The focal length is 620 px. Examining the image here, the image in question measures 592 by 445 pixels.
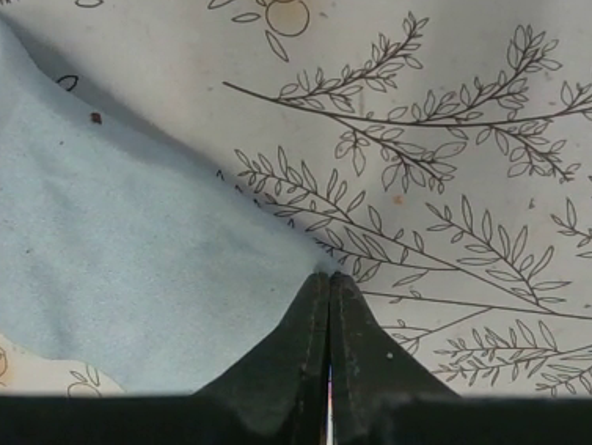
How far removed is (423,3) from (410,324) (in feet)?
0.25

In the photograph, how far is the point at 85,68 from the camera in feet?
0.44

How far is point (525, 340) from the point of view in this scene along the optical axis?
152 millimetres

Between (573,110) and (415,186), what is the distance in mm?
37

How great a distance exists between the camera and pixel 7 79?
0.449ft

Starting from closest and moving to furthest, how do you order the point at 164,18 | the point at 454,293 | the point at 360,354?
the point at 360,354
the point at 164,18
the point at 454,293

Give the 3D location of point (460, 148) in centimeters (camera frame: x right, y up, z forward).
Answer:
(3.6, 1.6, 13.2)

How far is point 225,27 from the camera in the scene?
0.13 metres

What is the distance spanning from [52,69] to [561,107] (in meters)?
0.11

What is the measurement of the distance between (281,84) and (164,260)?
0.05m

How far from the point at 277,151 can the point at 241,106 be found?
13mm

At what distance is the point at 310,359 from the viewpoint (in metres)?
0.09

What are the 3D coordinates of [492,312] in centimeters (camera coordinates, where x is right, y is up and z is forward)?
(4.9, -2.2, 15.0)

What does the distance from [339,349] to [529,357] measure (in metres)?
0.08

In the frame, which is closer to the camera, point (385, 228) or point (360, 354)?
point (360, 354)

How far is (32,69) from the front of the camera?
0.14 metres

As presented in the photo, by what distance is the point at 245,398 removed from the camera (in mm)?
77

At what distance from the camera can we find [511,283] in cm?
14.5

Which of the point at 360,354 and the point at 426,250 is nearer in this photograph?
the point at 360,354

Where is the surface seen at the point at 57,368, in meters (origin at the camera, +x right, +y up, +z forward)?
(-0.067, -0.041, 0.177)

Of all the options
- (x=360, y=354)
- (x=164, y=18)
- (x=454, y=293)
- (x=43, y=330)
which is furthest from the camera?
(x=43, y=330)

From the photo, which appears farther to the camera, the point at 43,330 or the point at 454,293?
the point at 43,330

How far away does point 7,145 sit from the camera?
0.14 m
